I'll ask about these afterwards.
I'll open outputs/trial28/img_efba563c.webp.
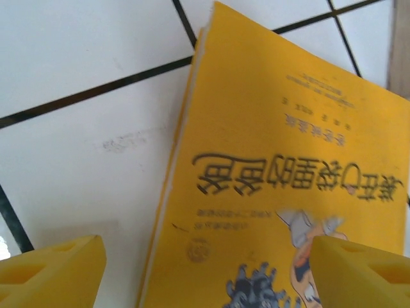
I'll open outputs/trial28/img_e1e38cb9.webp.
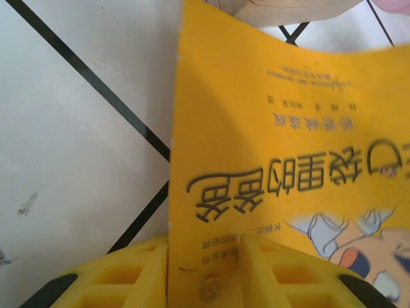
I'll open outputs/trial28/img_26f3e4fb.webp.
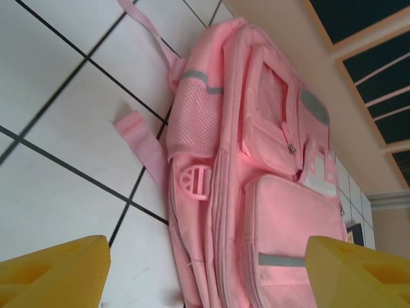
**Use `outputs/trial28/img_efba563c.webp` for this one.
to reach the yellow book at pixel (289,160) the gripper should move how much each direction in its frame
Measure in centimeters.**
right by 3.9, up by 1.7 and forward by 3.7

